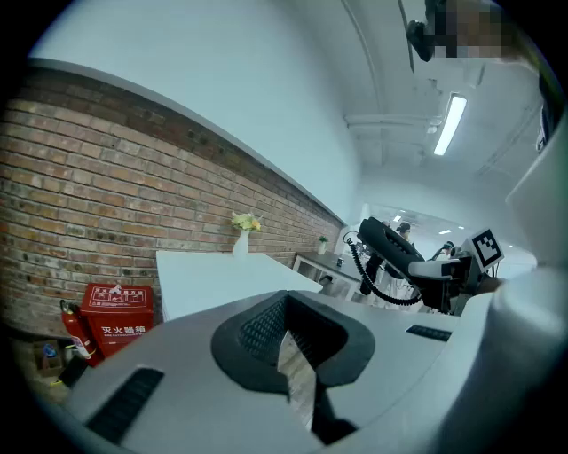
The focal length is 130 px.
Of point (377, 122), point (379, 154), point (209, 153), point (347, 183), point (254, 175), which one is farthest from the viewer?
point (379, 154)

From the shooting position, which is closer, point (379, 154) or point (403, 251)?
point (403, 251)

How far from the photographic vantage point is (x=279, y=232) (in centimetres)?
127.1

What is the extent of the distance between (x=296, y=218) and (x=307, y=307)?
137.8 centimetres

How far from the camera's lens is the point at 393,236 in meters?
0.227

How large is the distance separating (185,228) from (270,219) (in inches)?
25.69

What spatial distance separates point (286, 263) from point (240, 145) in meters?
1.253

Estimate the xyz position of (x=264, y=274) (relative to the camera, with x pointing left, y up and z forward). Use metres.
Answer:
(0.122, -0.278, 0.749)

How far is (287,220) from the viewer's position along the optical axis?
132.1 centimetres

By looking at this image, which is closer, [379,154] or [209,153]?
[209,153]

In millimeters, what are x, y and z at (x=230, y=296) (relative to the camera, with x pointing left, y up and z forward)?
(210, -269, 460)

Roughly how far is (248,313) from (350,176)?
2.667 metres

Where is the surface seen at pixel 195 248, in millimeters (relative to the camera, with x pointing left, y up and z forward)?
(524, -129, 696)

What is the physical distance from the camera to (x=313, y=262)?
145.2 cm

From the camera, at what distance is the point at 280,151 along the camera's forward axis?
837 mm

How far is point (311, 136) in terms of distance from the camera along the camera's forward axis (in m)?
1.055

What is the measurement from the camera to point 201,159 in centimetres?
59.5

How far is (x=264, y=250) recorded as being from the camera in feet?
3.825

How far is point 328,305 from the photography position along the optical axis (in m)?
0.082

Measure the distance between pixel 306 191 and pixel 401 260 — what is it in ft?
3.742

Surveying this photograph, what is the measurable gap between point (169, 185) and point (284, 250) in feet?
3.756

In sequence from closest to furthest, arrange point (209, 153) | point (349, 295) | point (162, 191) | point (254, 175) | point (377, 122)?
point (162, 191), point (209, 153), point (254, 175), point (349, 295), point (377, 122)

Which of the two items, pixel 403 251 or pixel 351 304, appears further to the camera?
pixel 403 251
